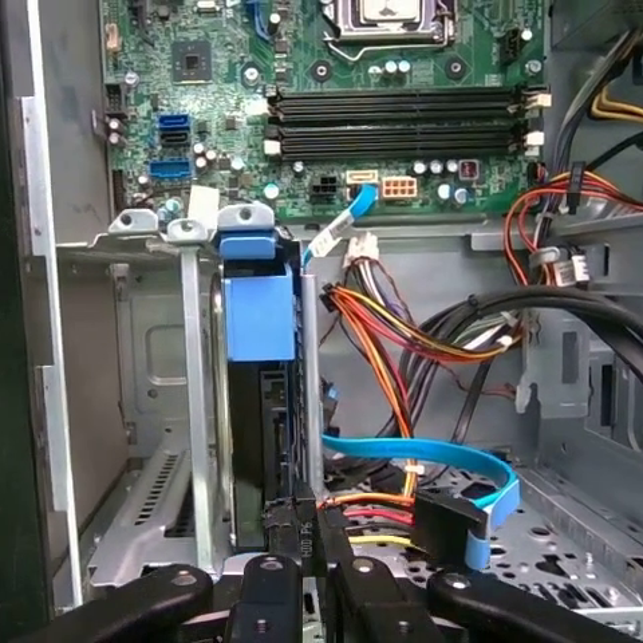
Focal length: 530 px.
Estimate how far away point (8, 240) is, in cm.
15.1
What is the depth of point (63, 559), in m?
0.166
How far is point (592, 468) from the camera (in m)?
0.278
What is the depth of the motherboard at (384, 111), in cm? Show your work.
Actual span ≈ 24.3 cm
Edges: (106, 111), (540, 111)
Span in pixels = 540 − 106 = 434 px
Distance = focal length × actual span ÷ span in pixels = 530 × 24.3 ÷ 434 = 29.7 cm
